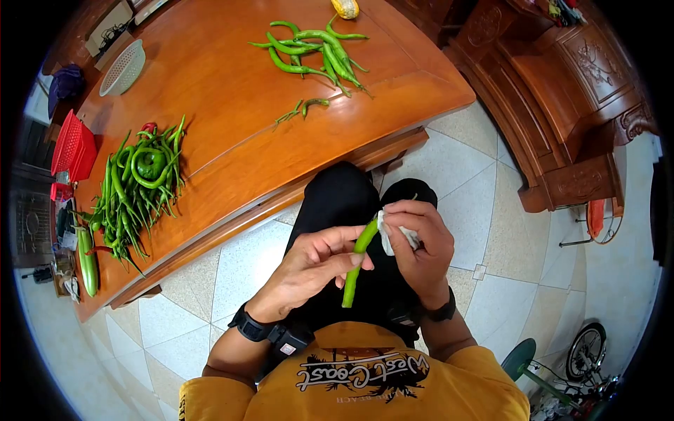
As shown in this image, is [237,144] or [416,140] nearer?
[237,144]

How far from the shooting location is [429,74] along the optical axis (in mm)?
292

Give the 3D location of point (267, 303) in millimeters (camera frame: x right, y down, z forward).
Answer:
(-75, 97, 205)

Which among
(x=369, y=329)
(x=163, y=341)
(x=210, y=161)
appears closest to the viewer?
(x=210, y=161)

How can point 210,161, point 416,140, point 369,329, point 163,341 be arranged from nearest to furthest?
point 210,161 → point 369,329 → point 416,140 → point 163,341

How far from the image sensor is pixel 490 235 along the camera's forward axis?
853 millimetres

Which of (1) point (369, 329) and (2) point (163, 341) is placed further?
(2) point (163, 341)

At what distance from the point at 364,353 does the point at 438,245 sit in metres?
0.178

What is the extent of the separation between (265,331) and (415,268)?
19.0 centimetres

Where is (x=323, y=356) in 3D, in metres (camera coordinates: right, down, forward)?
(-0.021, 0.189, 0.234)

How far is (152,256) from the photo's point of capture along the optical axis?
0.261 metres

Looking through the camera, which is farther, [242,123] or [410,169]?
[410,169]

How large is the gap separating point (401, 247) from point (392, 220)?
32 mm

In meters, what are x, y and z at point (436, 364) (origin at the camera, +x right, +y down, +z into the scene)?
(0.130, 0.206, 0.213)

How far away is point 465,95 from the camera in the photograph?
0.953ft

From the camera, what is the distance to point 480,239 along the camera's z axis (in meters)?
0.849

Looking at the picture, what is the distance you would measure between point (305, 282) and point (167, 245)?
254mm

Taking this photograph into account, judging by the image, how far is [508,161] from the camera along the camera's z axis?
0.901 meters

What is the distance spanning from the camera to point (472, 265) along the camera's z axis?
83.5 cm

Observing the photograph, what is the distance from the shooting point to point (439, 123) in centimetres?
87.8

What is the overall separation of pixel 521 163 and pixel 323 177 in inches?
41.30

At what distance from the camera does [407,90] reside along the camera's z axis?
0.288 meters

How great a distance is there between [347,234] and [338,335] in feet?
0.643
